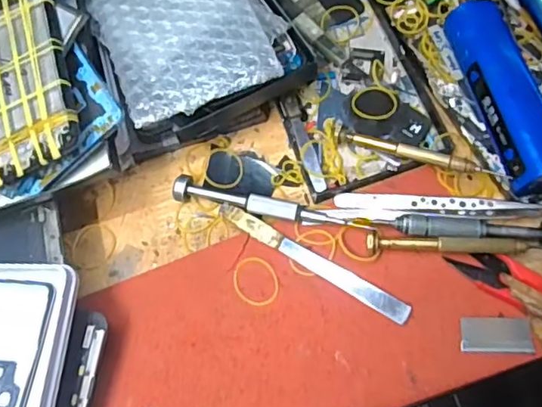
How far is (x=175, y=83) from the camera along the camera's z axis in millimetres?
332

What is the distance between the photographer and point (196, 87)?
331 millimetres

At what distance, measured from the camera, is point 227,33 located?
341 mm

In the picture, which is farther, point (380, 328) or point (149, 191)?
point (149, 191)

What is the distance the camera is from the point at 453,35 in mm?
370

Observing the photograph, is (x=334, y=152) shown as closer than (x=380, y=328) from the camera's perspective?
No

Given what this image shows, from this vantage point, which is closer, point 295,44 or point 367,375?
point 367,375

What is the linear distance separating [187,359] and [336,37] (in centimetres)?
23.7

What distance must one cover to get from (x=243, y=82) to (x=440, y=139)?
13.7 cm

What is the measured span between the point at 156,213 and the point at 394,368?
17.2 cm

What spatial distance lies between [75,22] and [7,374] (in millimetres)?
196

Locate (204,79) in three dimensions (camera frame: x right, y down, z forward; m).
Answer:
(-0.039, -0.075, 0.332)

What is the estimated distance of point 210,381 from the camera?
338mm

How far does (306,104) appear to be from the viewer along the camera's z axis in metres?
0.388

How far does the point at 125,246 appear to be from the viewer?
1.222 feet

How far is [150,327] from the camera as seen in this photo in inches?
13.78

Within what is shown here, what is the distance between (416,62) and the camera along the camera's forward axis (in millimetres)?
384

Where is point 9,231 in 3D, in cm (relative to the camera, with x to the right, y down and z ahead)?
(-15.4, 1.4, 34.9)

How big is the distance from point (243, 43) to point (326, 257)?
0.139 m

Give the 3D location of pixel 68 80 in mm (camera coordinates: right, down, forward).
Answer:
(-116, -72, 324)

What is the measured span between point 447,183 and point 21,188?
0.836 ft
